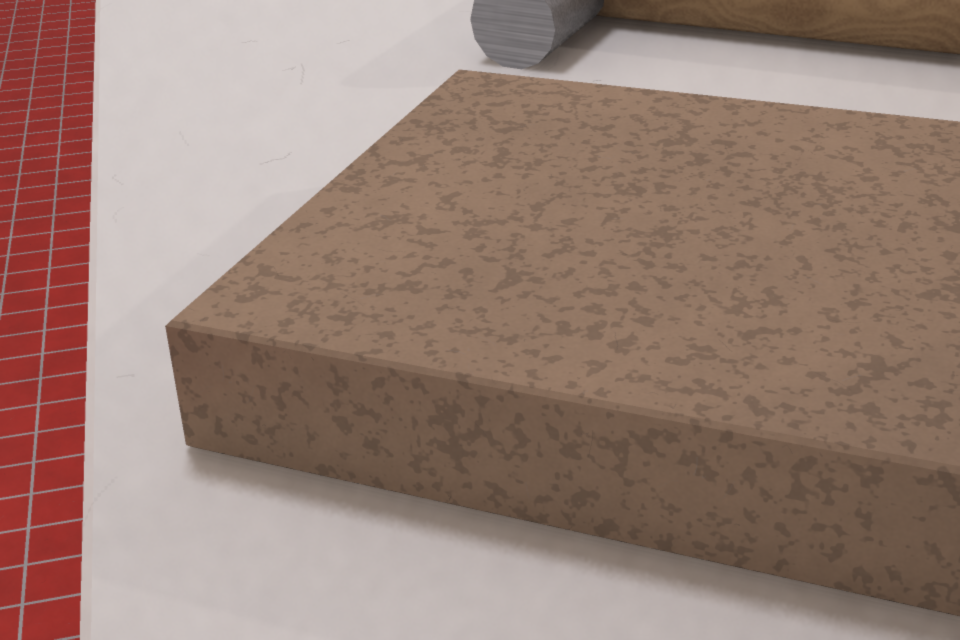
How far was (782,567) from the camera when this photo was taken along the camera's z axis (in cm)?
19.9

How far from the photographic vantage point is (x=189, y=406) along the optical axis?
0.229m

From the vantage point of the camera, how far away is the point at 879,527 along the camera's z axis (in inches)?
7.44

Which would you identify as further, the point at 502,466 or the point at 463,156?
the point at 463,156

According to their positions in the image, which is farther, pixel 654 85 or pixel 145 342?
pixel 654 85

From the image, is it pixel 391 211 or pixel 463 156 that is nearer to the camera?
pixel 391 211

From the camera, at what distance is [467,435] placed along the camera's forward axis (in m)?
0.209

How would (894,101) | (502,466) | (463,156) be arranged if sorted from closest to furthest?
(502,466)
(463,156)
(894,101)

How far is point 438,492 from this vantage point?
0.712 ft

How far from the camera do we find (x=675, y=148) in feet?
0.908

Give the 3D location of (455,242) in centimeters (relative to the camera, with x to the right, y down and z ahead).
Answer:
(-0.4, -1.4, 24.3)

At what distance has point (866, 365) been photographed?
7.99 inches

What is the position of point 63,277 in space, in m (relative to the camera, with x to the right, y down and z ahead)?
(-0.514, -0.052, 1.654)

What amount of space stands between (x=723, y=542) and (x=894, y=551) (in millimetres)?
25

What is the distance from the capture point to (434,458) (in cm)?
21.4

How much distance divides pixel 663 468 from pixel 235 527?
6.9cm

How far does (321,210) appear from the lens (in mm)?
256

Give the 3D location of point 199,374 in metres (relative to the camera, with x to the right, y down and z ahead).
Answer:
(-0.047, 0.009, 0.224)

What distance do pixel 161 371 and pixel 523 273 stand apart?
0.075 m

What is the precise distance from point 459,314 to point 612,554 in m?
0.046

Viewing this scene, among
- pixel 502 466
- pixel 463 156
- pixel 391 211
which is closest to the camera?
pixel 502 466

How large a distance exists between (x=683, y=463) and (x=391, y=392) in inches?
1.85

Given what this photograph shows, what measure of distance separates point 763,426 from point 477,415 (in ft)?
0.143
